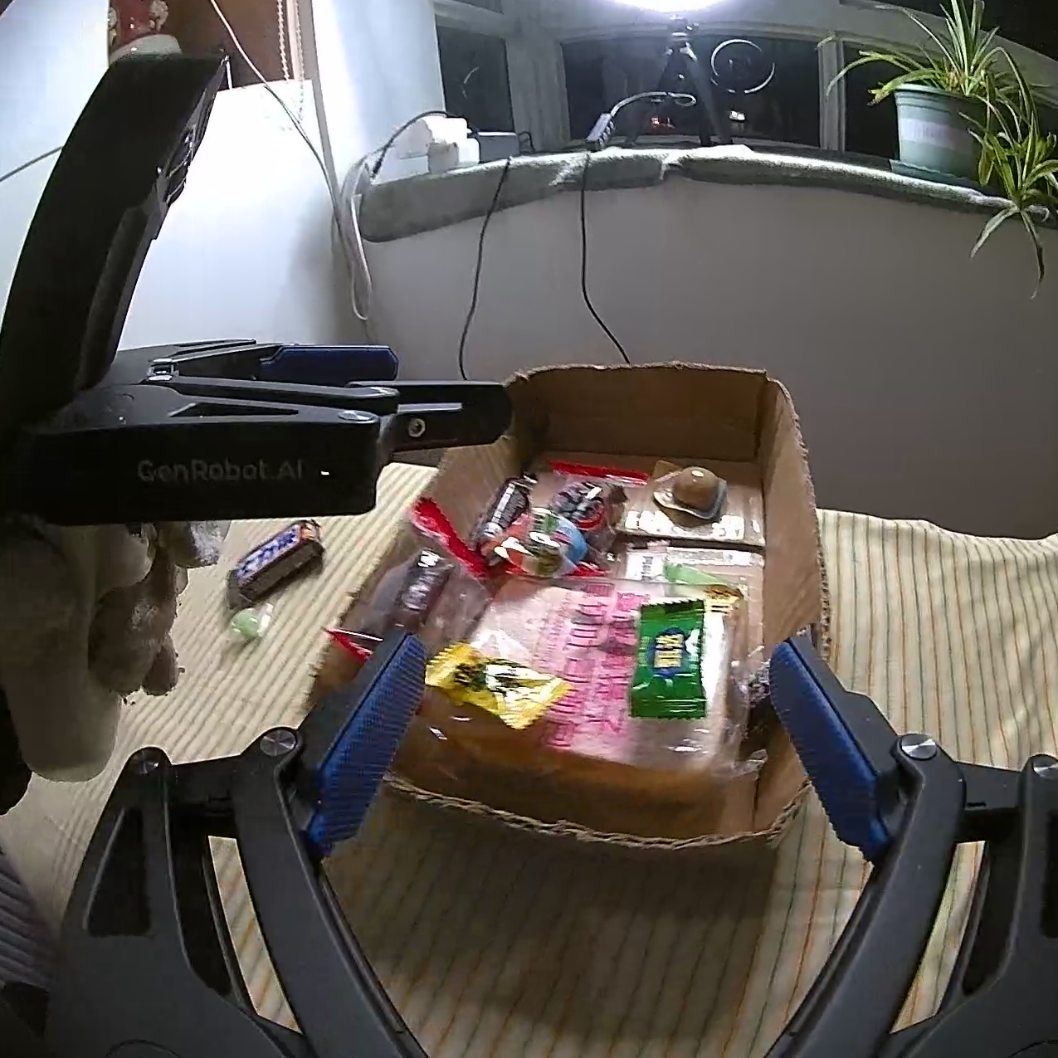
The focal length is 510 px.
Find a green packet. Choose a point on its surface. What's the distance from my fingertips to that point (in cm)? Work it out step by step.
Where the fingertips would meet: at (597, 643), depth ~ 12.9 cm
Green packet: at (665, 689), depth ~ 15.2 cm
Ahead = object depth - fingertip depth = 15.2 - 12.9 = 2.3 cm
Right of the fingertips ~ 2.2 cm
Down from the fingertips ~ 2.2 cm
Straight-line distance = sqrt(ahead**2 + right**2 + down**2) = sqrt(2.3**2 + 2.2**2 + 2.2**2) = 3.9 cm
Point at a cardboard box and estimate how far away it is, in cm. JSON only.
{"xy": [730, 419], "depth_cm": 31.1}
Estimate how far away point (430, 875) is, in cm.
15.4
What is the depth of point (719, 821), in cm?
15.8
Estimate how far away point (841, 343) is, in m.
0.491
